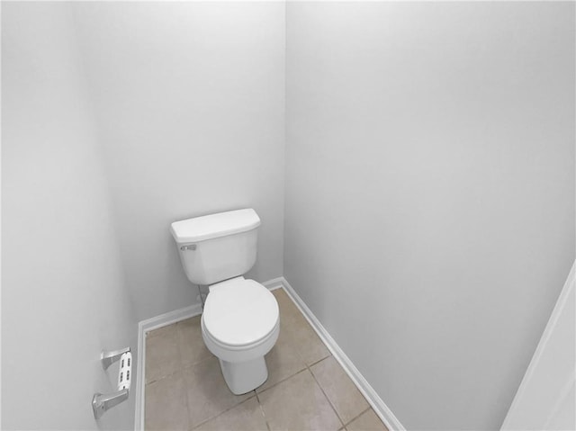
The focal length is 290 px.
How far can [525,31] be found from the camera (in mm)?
614

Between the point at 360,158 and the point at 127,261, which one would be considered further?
the point at 127,261

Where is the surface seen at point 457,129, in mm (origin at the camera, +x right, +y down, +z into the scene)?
(461, -235, 777)

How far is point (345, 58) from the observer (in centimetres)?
109

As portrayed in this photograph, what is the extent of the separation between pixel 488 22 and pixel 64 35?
3.96 feet

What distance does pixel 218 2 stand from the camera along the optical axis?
123 centimetres

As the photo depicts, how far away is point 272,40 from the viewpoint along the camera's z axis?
1395 mm

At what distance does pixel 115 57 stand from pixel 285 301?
64.2 inches

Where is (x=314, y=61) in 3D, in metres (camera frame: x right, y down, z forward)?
(0.12, -0.67, 1.25)

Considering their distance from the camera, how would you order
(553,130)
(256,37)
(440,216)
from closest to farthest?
1. (553,130)
2. (440,216)
3. (256,37)

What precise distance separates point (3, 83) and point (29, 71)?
15 cm

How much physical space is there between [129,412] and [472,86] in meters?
1.61

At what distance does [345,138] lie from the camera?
1182 mm

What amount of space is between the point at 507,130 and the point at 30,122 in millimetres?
1039

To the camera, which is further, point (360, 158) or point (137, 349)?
point (137, 349)

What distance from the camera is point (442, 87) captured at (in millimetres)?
794

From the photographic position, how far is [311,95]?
1.33 metres

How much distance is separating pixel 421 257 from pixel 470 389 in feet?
1.39

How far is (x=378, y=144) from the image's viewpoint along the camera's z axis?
1035 mm

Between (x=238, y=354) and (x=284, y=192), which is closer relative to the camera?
(x=238, y=354)

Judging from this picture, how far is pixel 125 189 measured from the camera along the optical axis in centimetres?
137

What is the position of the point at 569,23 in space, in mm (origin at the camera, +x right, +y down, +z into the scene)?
(548, -373, 557)

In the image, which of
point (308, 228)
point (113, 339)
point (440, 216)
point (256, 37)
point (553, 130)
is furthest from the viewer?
point (308, 228)
